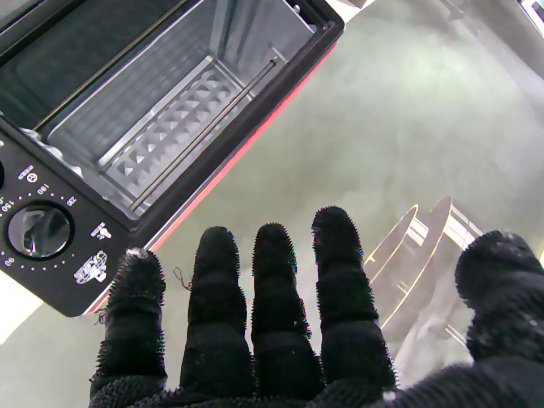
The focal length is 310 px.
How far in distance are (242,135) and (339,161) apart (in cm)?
53.5

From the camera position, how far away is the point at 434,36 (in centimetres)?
94.8

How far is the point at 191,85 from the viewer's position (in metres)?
0.423

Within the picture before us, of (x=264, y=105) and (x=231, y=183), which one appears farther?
(x=231, y=183)

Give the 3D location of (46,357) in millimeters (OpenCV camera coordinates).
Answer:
(-367, 251, 508)

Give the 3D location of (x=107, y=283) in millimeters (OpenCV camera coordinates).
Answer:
(-112, 54, 214)

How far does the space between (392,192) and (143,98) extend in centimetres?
61.1

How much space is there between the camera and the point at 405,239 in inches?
29.75

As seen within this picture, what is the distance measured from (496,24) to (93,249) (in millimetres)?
1432

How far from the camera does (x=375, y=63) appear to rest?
2.782ft

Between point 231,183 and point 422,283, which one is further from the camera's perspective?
point 422,283

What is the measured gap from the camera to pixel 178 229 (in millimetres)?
616

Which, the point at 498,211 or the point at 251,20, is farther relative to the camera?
the point at 498,211

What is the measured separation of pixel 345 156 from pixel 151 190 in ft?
1.756

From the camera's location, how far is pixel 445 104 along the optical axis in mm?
902

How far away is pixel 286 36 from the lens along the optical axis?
1.041 ft

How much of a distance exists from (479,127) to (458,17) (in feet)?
1.314

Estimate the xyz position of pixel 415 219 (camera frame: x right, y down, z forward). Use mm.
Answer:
(366, 39, 777)

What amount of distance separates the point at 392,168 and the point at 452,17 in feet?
2.056

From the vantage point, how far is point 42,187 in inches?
8.36

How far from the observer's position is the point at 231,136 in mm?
257

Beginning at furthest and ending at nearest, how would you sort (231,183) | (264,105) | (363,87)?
(363,87) → (231,183) → (264,105)

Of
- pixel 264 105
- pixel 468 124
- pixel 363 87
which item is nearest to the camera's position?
pixel 264 105
